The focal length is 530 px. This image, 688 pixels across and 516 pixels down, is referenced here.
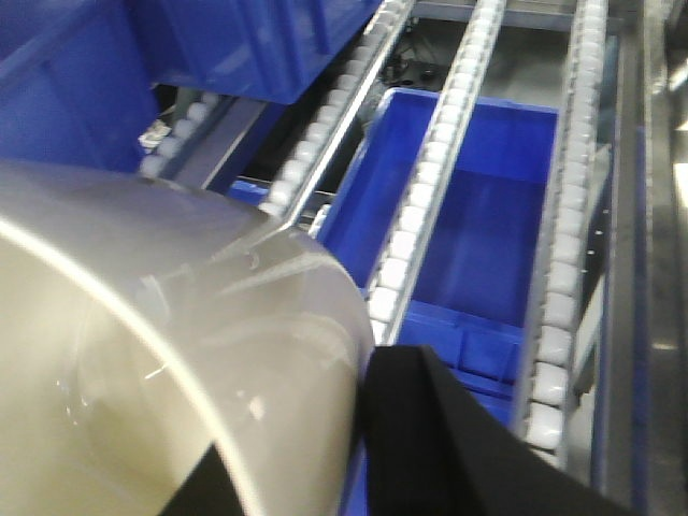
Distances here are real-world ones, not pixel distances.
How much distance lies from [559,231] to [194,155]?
0.376 meters

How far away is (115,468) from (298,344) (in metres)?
0.101

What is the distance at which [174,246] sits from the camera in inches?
3.30

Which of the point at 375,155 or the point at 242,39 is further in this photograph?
the point at 375,155

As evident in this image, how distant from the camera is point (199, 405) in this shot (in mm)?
64

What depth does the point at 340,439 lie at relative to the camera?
9.4 centimetres

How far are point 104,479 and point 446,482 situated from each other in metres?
0.116

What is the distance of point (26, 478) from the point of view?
14.3 centimetres

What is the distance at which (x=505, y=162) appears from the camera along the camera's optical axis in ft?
3.197

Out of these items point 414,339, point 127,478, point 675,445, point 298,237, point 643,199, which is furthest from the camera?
point 414,339

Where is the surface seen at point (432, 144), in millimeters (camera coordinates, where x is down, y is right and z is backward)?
(-108, 101, -597)

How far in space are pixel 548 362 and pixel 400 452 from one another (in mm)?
377

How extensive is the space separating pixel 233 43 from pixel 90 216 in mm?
523

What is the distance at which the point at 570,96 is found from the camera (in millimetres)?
646

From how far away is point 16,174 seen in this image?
0.090 meters

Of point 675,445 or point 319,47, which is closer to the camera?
point 675,445

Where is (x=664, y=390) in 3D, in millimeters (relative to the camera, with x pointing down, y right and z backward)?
(107, 228, -379)

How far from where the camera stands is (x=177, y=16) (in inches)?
21.93

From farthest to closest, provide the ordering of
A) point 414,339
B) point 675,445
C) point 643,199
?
point 414,339 > point 643,199 > point 675,445

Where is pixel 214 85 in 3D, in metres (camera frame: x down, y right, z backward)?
(-0.179, -0.148, -0.616)

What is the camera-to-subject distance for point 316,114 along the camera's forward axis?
64.8 centimetres

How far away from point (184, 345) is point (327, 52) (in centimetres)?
60.3

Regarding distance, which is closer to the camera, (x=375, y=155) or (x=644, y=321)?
(x=644, y=321)
